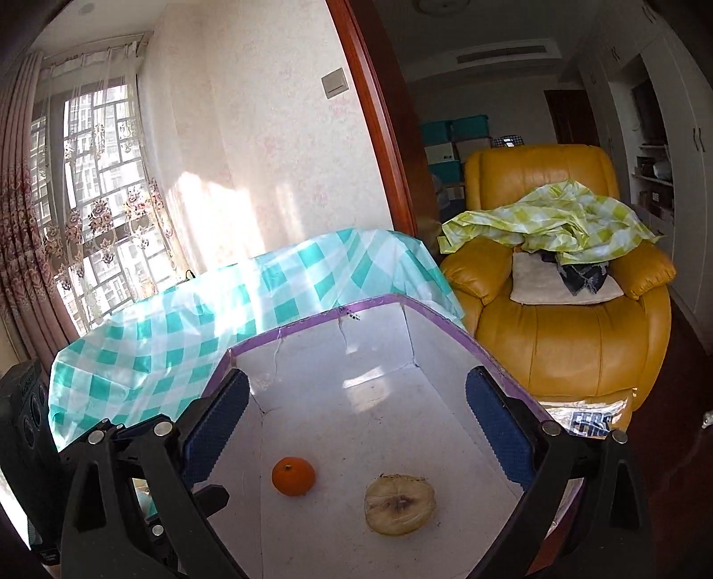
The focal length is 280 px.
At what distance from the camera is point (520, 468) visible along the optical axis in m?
0.059

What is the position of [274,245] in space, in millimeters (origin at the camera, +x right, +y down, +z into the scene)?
(-376, -226, 1184)

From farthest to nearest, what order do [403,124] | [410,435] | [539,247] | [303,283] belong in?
[539,247] → [403,124] → [303,283] → [410,435]

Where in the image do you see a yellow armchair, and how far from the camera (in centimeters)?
(556, 311), 69.1 centimeters

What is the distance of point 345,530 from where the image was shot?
7.13 inches

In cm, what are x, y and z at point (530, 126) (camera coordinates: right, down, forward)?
(266.0, -261.6, 300.4)

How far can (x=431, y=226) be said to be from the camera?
90.1cm

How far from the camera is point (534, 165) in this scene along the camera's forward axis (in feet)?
3.167

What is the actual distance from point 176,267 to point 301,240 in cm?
88.9

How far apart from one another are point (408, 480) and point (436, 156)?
4.324m

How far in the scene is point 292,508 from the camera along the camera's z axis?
21.1cm

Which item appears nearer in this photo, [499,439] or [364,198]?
[499,439]

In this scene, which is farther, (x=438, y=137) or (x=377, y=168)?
(x=438, y=137)

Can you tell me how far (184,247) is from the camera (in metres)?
1.226

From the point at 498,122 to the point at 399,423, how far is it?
4.577 metres

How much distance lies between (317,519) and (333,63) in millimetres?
1056

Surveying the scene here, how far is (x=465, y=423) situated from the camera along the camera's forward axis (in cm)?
25.4

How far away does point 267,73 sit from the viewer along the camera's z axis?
76.7cm
